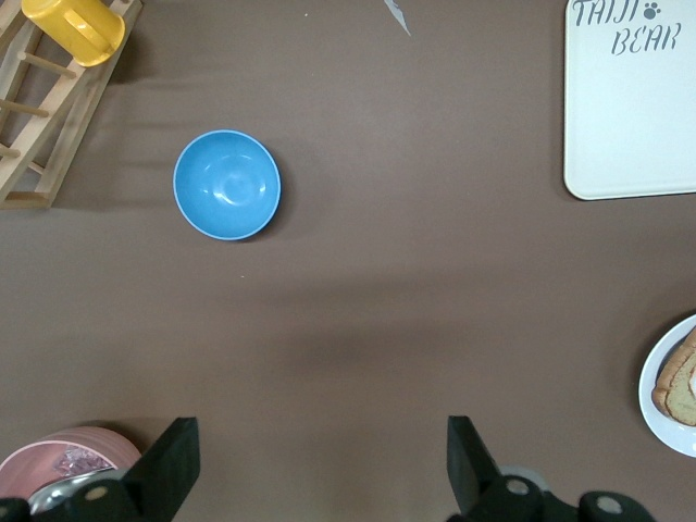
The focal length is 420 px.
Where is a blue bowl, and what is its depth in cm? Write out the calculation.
Location: (225, 173)
Opposite edges: (187, 145), (266, 224)
Size in the image = √((266 - 187)² + (224 - 145)²) = 112 px
Physical size ≈ 13.5 cm
Depth = focal length × physical size / size in the image = 420 × 13.5 / 112 = 50.6 cm
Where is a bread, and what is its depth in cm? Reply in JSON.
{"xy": [672, 394], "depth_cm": 56.4}
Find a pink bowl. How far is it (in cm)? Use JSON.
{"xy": [27, 470], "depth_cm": 59.8}
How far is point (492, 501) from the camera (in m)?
0.099
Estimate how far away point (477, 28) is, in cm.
52.7
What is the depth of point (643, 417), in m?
0.579
